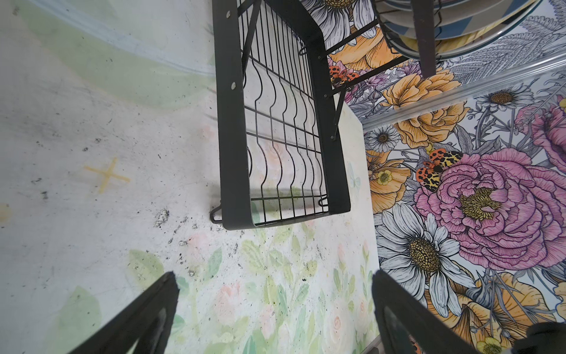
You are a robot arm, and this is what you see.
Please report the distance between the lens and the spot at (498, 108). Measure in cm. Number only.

65.2

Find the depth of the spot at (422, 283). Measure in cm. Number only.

67.1

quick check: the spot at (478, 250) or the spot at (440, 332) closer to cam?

spot at (440, 332)

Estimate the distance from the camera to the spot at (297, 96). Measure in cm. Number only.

42.1

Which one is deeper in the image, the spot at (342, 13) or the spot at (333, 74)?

spot at (333, 74)

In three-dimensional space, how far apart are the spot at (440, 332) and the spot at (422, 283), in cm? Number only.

81.5

